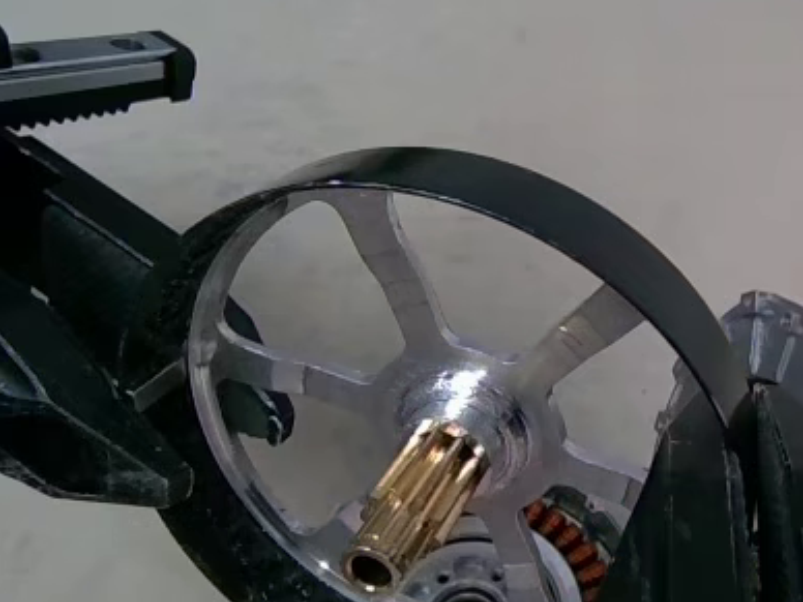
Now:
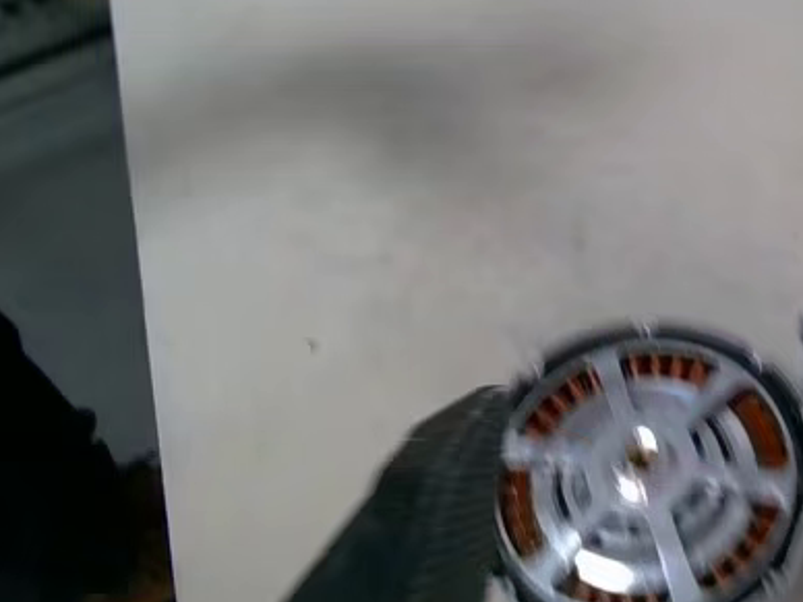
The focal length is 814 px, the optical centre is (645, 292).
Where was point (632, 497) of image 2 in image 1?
out of view
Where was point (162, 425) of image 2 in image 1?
out of view
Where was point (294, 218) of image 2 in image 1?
hidden
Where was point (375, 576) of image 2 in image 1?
on the gripper
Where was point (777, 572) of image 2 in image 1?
out of view
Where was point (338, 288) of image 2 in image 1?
hidden
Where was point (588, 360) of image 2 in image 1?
hidden
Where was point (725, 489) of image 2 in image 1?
out of view
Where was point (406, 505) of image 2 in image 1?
on the gripper
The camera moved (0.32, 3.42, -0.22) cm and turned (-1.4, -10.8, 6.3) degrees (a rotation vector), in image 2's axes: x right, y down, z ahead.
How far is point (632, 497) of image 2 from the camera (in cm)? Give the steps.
Same point in image 1: out of view, so can't triangulate
Depth by eye ≈ 19.2 cm
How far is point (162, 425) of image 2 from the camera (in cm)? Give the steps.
Same point in image 1: out of view, so can't triangulate
Depth by eye ≈ 26.2 cm
